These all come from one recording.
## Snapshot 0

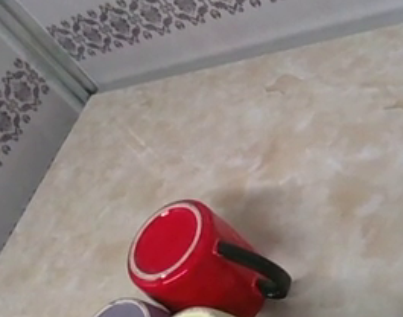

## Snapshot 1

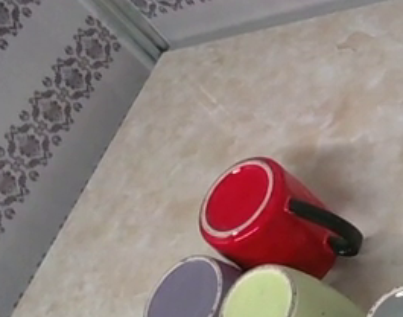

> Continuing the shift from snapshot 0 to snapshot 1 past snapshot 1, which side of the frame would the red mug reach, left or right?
Right
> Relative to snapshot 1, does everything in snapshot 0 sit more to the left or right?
Left
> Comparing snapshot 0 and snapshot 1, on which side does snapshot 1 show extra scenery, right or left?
Left
